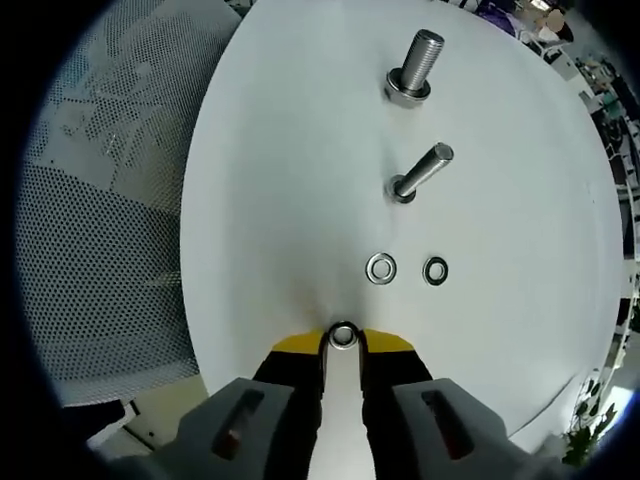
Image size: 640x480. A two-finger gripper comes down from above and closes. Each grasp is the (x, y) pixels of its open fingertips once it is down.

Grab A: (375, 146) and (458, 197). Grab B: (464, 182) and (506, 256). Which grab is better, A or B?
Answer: A

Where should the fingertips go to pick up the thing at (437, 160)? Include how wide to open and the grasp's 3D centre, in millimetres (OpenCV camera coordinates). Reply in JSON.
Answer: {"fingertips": [[385, 154], [447, 196]], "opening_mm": 41, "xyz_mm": [44, -33, 101]}

